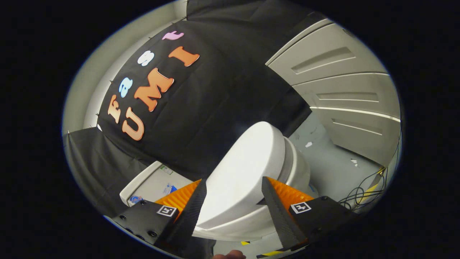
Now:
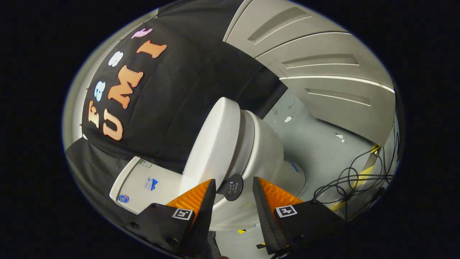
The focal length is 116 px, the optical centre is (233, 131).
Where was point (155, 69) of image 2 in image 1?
[186, 79]
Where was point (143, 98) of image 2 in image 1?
[171, 105]
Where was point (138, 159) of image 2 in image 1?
[159, 164]
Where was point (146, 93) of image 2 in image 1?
[175, 101]
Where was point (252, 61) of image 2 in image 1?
[281, 84]
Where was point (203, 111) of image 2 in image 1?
[229, 128]
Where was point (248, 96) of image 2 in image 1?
[273, 118]
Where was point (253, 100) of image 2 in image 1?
[277, 123]
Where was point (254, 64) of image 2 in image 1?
[282, 87]
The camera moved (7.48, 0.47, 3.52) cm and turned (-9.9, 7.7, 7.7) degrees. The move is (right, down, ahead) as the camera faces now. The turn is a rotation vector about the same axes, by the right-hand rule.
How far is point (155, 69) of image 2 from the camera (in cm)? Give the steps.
Match in image 1: (186, 79)
Lens distortion: too large to triangulate
Depth: about 72.2 cm
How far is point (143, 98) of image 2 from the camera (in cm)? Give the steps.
Match in image 1: (171, 105)
Lens distortion: too large to triangulate
Depth: about 80.4 cm
